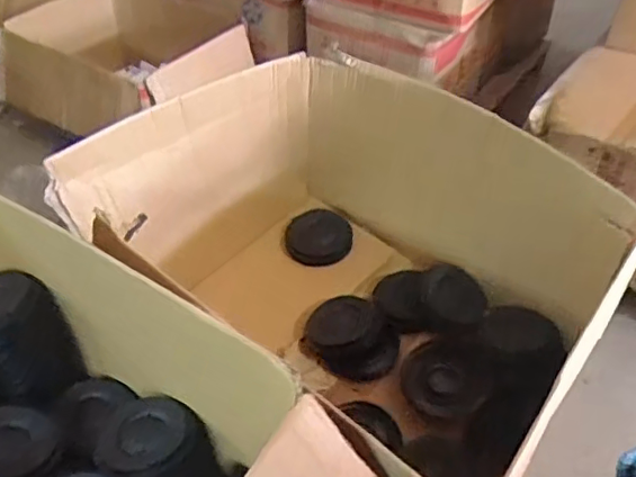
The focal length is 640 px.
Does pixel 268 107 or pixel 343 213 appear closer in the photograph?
pixel 268 107

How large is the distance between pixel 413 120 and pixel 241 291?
0.45 meters

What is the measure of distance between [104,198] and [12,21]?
5.238 feet

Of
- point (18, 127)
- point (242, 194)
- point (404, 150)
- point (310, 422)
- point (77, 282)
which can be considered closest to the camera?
point (310, 422)

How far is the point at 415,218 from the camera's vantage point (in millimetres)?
1132

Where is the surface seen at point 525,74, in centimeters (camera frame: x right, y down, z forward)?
(72.0, -56.9, 221.8)

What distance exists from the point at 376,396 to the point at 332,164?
408 mm

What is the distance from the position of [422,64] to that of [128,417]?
1352 mm

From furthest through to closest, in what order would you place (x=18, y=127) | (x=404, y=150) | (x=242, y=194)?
(x=18, y=127) → (x=242, y=194) → (x=404, y=150)

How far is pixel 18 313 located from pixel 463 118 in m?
0.69

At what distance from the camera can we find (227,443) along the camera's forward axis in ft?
2.64

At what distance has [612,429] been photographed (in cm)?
138.3

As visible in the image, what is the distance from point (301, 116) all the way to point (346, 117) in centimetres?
7.6

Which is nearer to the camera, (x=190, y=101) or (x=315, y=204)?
(x=190, y=101)

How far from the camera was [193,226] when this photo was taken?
1133 millimetres

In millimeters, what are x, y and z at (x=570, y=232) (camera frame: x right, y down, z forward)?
(384, -9, 973)

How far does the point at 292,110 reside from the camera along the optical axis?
3.447 ft

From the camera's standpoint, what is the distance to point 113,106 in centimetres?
183.2

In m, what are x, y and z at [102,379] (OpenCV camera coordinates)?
(-0.310, 0.204, 0.921)

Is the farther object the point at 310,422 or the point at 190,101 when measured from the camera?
the point at 190,101

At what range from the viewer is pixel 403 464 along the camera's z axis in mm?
616

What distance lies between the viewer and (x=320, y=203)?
1.20 m

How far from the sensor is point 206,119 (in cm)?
98.9
